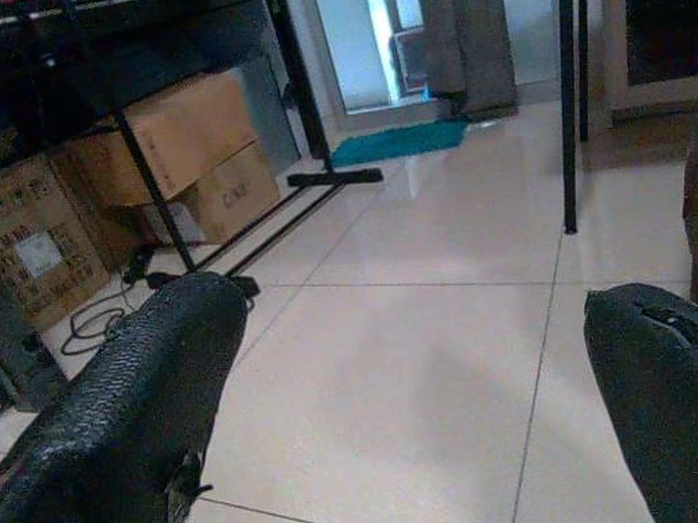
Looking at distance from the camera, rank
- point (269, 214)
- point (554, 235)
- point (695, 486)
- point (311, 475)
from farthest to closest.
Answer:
point (269, 214), point (554, 235), point (311, 475), point (695, 486)

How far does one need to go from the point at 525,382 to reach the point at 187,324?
81.6cm

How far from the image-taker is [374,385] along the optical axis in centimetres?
90.2

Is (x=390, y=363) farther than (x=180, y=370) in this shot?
Yes

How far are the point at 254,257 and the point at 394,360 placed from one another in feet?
2.031

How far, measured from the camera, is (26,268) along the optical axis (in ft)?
4.485

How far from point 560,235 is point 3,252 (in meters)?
1.273

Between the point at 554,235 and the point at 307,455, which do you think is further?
the point at 554,235

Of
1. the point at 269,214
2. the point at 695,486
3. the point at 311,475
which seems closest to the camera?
the point at 695,486

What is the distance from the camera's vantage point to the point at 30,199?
1379mm

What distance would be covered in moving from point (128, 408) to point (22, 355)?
1.196 m

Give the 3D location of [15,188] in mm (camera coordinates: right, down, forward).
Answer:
(-803, -175, 1353)

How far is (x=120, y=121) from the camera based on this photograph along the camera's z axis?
1.189m

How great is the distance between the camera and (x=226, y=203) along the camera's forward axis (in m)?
1.567

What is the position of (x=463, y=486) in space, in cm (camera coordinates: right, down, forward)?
(14.8, 29.1, 70.2)

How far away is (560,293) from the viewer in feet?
3.177

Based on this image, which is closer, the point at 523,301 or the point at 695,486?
the point at 695,486

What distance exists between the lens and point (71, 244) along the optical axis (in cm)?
146.7

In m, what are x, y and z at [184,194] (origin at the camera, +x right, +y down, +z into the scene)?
(-0.445, -0.182, 1.514)

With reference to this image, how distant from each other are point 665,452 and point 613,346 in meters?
0.017

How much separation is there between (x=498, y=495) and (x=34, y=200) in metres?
1.279

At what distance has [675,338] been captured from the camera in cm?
7.3

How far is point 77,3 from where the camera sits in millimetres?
1180
